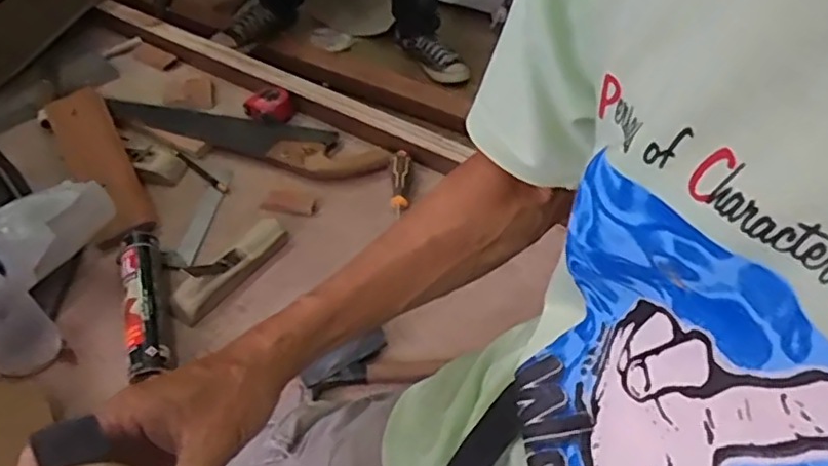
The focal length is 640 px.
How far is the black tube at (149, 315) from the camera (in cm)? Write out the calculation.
Edges: (137, 229), (152, 375)
Physical span ≈ 18.8 cm
Apparent span = √((152 - 137)² + (375 - 229)²) = 147 px
Distance from the camera = focal length × physical span / apparent span = 640 × 18.8 / 147 = 81.9 cm
